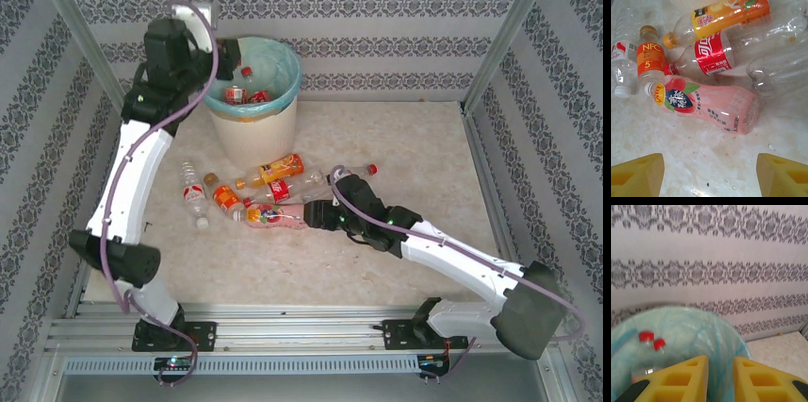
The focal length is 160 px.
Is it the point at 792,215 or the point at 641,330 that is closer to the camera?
the point at 641,330

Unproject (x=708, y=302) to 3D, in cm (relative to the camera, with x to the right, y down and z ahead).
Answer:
(-0.1, -0.2, 50.6)

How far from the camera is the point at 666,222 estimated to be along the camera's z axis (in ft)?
1.069

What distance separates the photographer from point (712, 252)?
401 millimetres

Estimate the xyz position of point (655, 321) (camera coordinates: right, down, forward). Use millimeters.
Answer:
(-119, 40, 363)

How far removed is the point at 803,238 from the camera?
465 millimetres

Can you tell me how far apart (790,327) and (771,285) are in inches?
15.07

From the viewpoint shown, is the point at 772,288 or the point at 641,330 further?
the point at 772,288

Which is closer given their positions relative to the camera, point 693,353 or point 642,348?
point 642,348

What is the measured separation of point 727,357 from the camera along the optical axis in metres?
0.364

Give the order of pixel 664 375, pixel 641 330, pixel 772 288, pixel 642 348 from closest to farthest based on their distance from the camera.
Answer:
pixel 664 375
pixel 641 330
pixel 642 348
pixel 772 288

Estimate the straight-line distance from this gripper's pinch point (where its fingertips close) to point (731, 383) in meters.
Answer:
0.285

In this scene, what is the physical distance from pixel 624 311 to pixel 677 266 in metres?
0.180

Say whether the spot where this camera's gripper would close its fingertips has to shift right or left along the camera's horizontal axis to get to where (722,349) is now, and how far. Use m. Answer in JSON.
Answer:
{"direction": "right", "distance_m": 0.023}

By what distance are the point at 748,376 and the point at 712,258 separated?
0.374 m

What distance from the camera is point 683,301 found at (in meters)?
0.470

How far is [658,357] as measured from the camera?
0.430 metres

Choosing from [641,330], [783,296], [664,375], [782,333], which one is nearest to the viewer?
[664,375]

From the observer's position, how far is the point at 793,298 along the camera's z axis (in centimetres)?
65.6

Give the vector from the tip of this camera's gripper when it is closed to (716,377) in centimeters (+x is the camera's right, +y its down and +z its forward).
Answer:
(1.1, 16.0, 33.2)

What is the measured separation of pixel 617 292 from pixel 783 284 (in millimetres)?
521

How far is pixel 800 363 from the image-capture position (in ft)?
2.187

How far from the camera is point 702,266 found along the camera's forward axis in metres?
0.417

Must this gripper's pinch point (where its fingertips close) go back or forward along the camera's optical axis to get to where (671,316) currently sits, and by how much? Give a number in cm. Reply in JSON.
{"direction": "forward", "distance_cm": 28.0}

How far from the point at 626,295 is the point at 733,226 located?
0.303 meters

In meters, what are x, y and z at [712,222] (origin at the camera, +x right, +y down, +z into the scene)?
(0.006, -0.178, 0.353)

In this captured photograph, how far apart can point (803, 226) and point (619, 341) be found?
53.5cm
